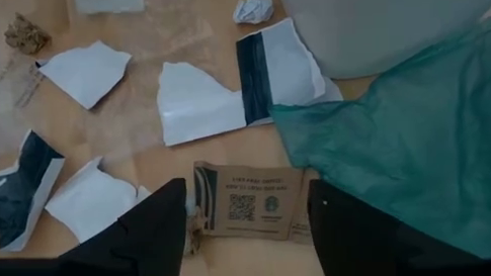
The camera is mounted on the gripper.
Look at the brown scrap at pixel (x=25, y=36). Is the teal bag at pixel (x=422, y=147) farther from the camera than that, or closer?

Closer.

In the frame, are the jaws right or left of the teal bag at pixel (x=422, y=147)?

Left.

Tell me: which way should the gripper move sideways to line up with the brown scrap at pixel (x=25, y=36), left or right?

Left.

